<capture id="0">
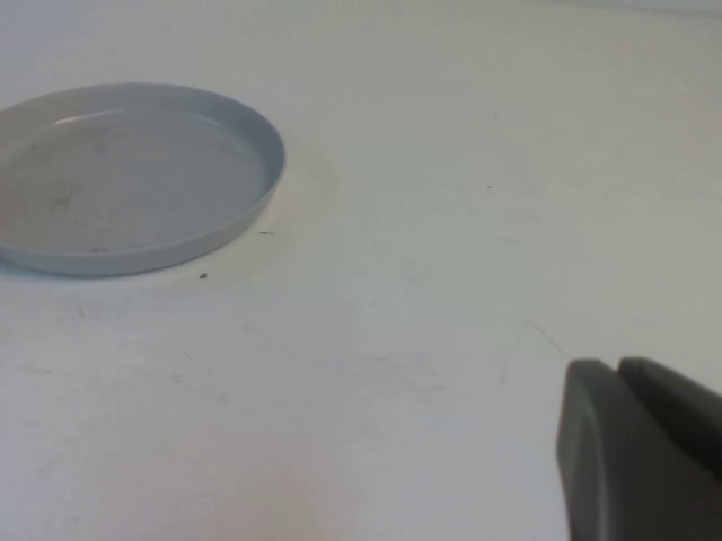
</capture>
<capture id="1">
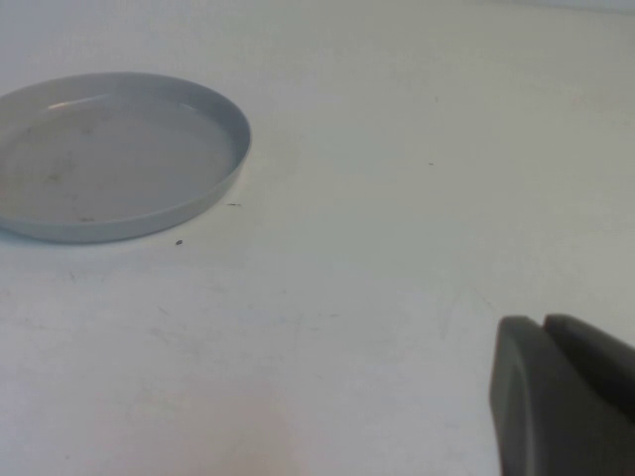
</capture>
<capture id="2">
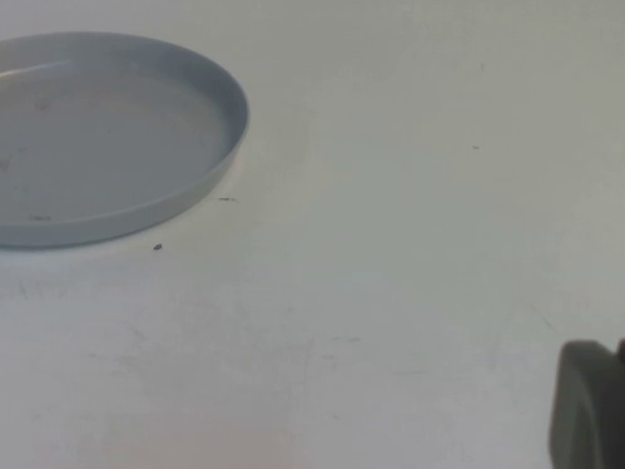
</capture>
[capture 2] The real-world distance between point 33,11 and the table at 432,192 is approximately 31.9 cm.
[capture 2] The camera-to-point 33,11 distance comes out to 53.2 cm.
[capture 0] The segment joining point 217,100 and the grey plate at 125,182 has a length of 9.1 cm.
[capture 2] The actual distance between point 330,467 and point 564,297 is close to 13.4 cm.
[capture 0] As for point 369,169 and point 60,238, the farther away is point 369,169.
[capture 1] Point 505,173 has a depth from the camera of 41.2 cm.
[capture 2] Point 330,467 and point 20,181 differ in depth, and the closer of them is point 330,467.
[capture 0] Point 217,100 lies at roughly 45.3 cm from the camera.
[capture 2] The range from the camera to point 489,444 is 26.8 cm.
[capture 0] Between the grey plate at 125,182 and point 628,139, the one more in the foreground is the grey plate at 125,182.
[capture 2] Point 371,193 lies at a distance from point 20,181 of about 17.2 cm.
